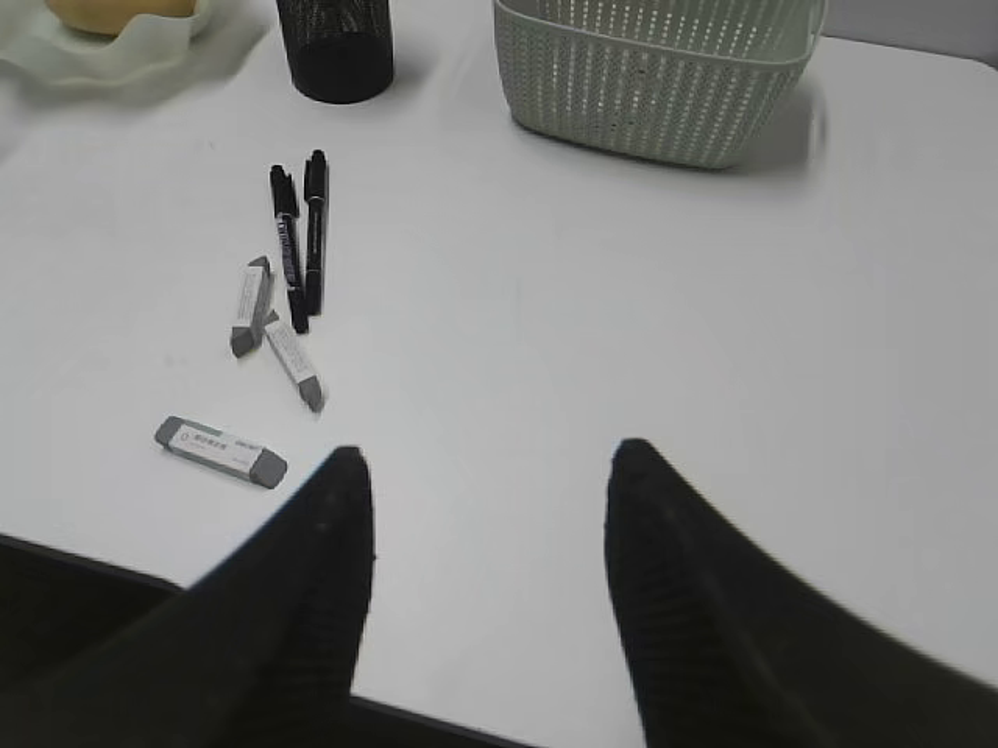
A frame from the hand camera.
Would the eraser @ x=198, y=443 appear on the left or right if this photo were shown mirrored?

right

Looking at this photo directly, which side of the picture is the basket @ x=674, y=81 on, left or right?

right

Of the two sideways gaps around the eraser, is the gap to the left border the smaller one?

yes

